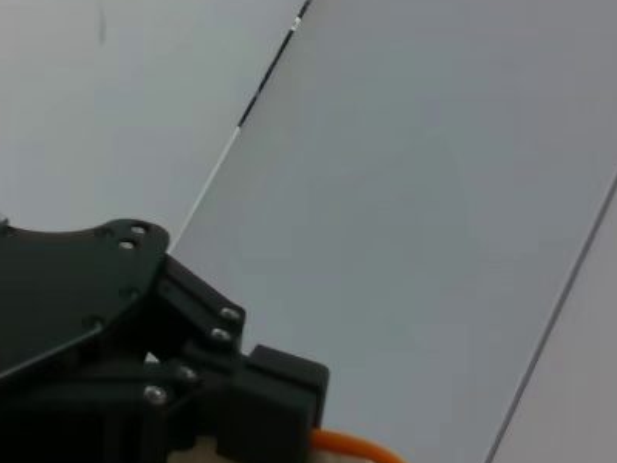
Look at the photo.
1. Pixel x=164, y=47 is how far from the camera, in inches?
The depth is 33.9 inches.
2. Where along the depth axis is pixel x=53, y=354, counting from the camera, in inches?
Approximately 7.3 inches.
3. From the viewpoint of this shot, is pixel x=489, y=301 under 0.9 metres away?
yes
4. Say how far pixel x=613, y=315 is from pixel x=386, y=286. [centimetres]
Roughly 17.2 centimetres.
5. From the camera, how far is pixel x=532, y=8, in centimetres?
It's roughly 72.8 centimetres from the lens.
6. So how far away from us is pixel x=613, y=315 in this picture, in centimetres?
It's 57.9 centimetres away.
